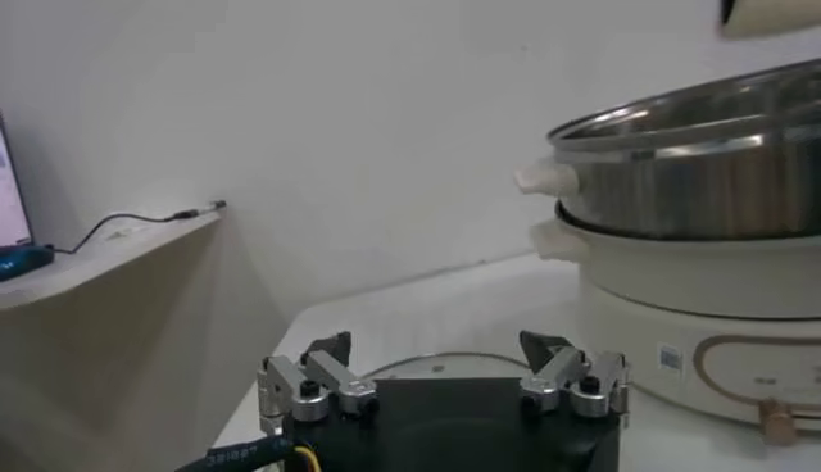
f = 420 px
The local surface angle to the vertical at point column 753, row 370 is 3°.
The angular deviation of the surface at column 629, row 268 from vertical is 11°.
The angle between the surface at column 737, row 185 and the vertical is 0°.
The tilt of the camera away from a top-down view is 76°.
